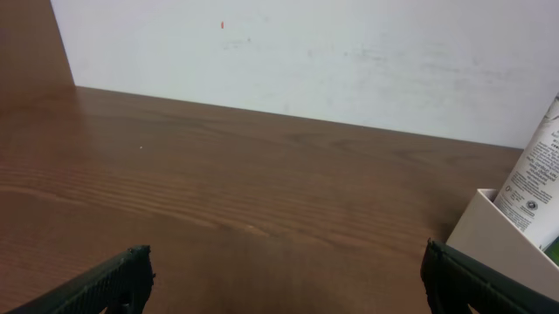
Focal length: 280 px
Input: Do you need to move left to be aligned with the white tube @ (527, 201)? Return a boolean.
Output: false
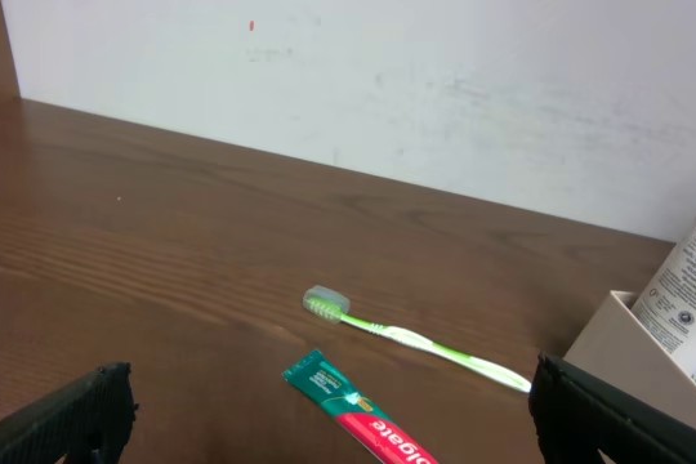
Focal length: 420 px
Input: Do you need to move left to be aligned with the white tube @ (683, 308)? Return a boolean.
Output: false
